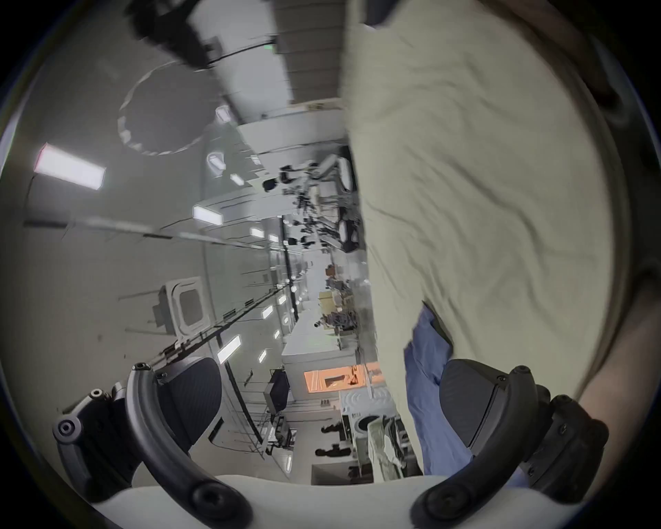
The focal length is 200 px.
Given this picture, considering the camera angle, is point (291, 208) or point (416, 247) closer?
point (416, 247)

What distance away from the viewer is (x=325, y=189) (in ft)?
18.96

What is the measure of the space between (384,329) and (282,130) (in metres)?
3.16

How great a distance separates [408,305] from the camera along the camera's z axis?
659 mm

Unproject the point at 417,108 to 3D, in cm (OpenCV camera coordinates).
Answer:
(19.6, -35.4, 31.8)

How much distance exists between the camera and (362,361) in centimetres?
718.3

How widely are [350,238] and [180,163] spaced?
6.46m

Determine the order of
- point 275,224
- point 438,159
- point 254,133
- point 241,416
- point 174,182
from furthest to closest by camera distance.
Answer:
1. point 275,224
2. point 241,416
3. point 174,182
4. point 254,133
5. point 438,159

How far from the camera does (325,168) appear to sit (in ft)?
8.80

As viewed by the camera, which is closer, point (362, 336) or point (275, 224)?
point (362, 336)

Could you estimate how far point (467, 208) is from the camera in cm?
27.4

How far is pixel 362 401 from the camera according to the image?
226.8cm

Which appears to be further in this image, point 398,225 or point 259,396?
point 259,396

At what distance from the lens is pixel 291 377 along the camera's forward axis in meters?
7.17

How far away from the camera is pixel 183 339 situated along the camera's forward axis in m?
2.48

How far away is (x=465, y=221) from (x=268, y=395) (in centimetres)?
716.2

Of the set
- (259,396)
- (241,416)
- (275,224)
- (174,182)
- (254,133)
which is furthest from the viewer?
(275,224)

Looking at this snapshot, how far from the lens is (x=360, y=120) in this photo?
30.17 inches

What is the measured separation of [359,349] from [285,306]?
13.852 ft

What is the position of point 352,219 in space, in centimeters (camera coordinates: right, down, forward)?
(51.1, -105.7, 445.3)

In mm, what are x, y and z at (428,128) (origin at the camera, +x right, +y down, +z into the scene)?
(206, -286, 311)

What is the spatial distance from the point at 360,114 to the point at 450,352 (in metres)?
0.99

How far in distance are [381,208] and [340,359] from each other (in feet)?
24.71
